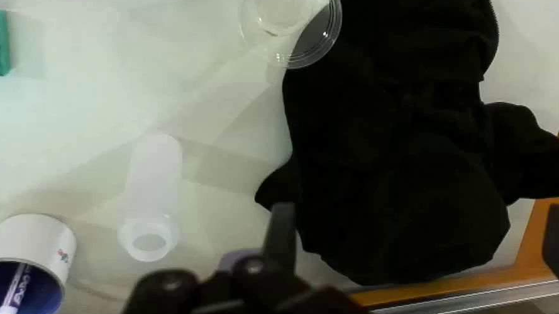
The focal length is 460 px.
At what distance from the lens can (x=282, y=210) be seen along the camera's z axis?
15.0 centimetres

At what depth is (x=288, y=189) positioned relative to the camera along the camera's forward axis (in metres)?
0.568

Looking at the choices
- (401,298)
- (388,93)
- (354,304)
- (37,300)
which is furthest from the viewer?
(401,298)

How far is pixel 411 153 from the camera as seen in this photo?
1.693 feet

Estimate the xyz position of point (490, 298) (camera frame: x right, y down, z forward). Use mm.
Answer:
(311, 210, 647)

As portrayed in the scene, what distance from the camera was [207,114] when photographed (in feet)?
1.816

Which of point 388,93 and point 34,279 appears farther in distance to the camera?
point 34,279

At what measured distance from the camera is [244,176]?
0.607 m

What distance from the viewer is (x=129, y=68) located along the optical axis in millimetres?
514

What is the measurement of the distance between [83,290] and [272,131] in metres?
0.348

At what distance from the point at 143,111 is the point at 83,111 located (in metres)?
0.060

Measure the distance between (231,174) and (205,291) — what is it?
48.9cm

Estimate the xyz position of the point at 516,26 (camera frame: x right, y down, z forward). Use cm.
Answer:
(29.8, -16.5, 55.6)

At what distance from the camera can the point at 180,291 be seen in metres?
0.106

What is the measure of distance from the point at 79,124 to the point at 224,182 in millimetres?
177

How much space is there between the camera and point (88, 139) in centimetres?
55.0

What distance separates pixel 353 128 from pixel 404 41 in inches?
4.38

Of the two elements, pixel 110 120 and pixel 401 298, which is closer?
pixel 110 120

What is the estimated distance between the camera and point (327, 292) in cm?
9.6

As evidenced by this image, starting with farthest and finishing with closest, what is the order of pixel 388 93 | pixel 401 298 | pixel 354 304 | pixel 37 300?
pixel 401 298 > pixel 37 300 > pixel 388 93 > pixel 354 304

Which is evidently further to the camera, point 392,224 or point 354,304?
point 392,224

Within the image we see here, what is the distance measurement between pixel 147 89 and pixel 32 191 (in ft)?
0.616

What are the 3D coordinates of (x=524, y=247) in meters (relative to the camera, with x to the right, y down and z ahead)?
(0.457, 0.169, 0.812)
